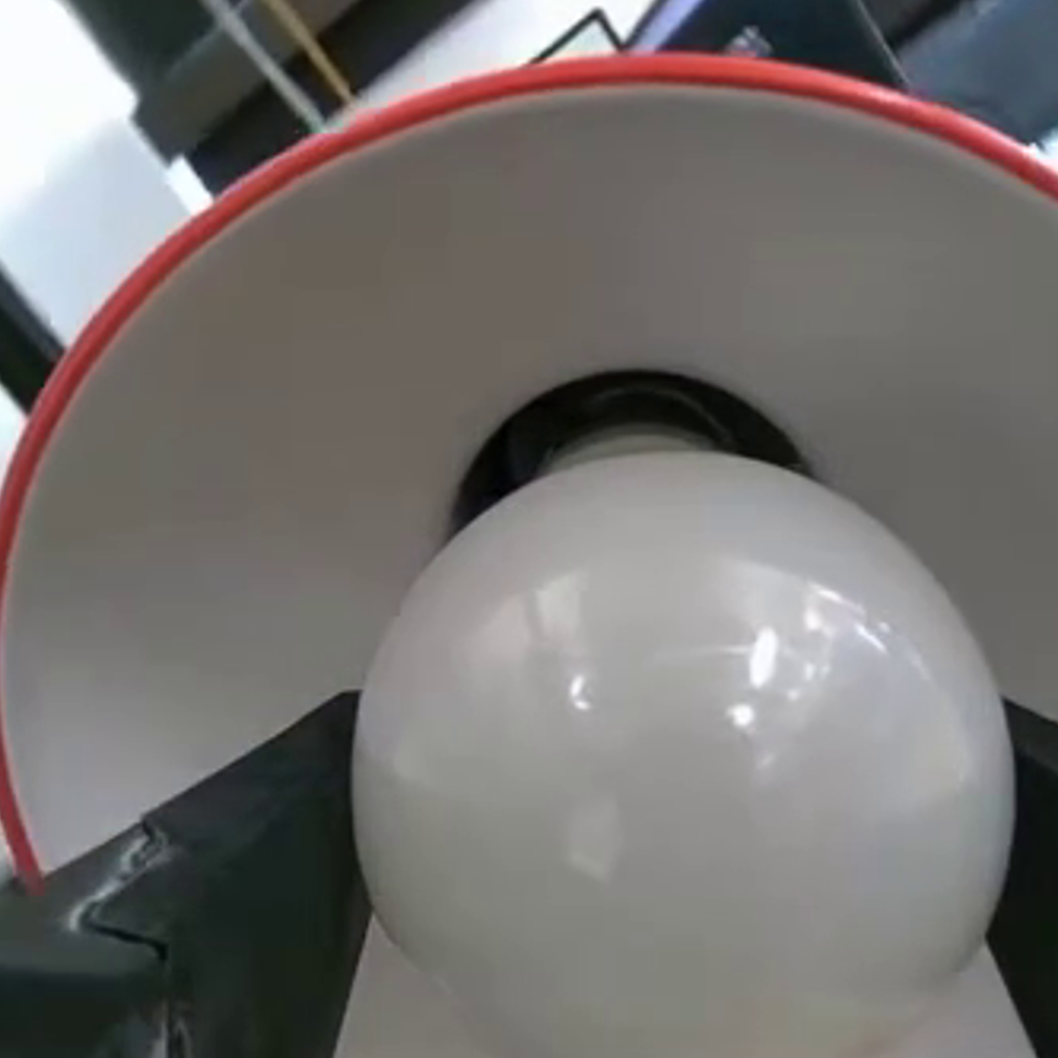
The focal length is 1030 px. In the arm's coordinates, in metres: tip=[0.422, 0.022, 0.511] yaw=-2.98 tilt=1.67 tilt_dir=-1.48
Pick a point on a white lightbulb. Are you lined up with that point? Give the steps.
White lightbulb: at (681, 776)
Where the gripper would land if lowered straight down: (672, 728)
Gap right in the image: about 0.003 m
Gap up in the image: about -0.030 m
Image right, in the arm's axes = (cos(yaw), sin(yaw)) = (cos(-2.98), sin(-2.98)) = (-0.987, -0.161)
Image up, in the arm's axes = (-sin(yaw), cos(yaw)) = (0.161, -0.987)
Move = gap right * image right + gap up * image up = 0.003 * (-0.987, -0.161) + (-0.030) * (0.161, -0.987) = (-0.008, 0.029) m
New position = tip + move = (0.422, 0.022) + (-0.008, 0.029) = (0.414, 0.051) m
Distance to move = sqrt((-0.008)^2 + 0.029^2) = 0.030 m
Lined up (within 0.02 m)? 0.030 >= 0.02, so no
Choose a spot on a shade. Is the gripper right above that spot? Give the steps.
Shade: at (173, 395)
Where the gripper would land if lowered straight down: (672, 728)
Gap right in the image: about -0.025 m
Gap up in the image: about 0.009 m
Image right, in the arm's axes = (cos(yaw), sin(yaw)) = (cos(-2.98), sin(-2.98)) = (-0.987, -0.161)
Image up, in the arm's axes = (-sin(yaw), cos(yaw)) = (0.161, -0.987)
Move = gap right * image right + gap up * image up = -0.025 * (-0.987, -0.161) + 0.009 * (0.161, -0.987) = (0.026, -0.005) m
New position = tip + move = (0.422, 0.022) + (0.026, -0.005) = (0.448, 0.017) m
Distance to move = sqrt(0.026^2 + (-0.005)^2) = 0.026 m
Lined up (within 0.02 m)? 0.026 >= 0.02, so no
